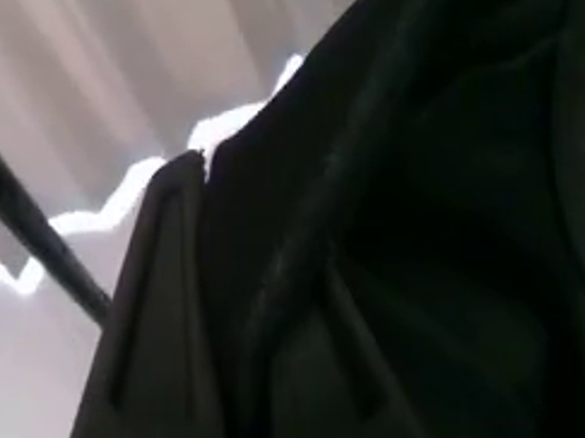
Can you tell me which is farther away, the point at (210, 123) or the point at (42, 258)? Tell me briefly. the point at (210, 123)
How far away from the viewer does the point at (75, 138) sit? Tell me briefly. 4.7 ft from the camera.
How far is the point at (42, 258) from the point at (210, 123)? Tell me briefly. 2.9 ft
What depth does the camera see the point at (34, 285) at? Answer in a sentence. It's about 5.0 ft away.
What distance is there between the point at (3, 287) and the point at (8, 148)? Tell me briefly. About 1.1 ft apart.
I want to know how far the point at (114, 104) is from the camera. Tell me briefly. Around 4.7 ft.
distance from camera to the point at (8, 148)? Tell me briefly. 4.4 ft or so.
Where along the depth axis is the point at (3, 287), counting from the camera? Answer in a sentence. The point at (3, 287) sits about 5.0 ft away.
